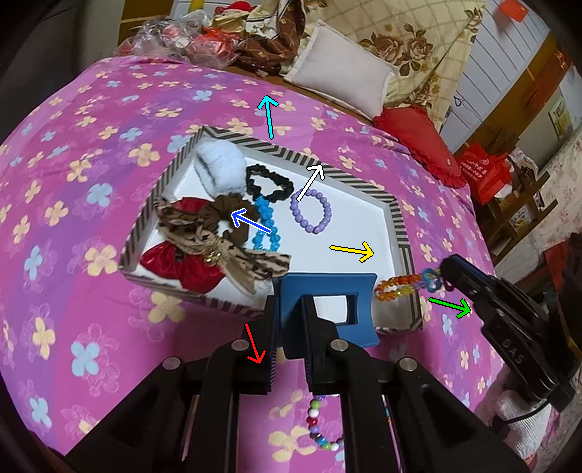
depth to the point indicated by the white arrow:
315mm
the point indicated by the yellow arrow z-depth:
305mm
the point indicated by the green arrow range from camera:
347mm
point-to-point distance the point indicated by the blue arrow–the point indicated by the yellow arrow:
198mm
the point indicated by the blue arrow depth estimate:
215mm
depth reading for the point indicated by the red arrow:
73mm
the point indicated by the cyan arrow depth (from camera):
456mm
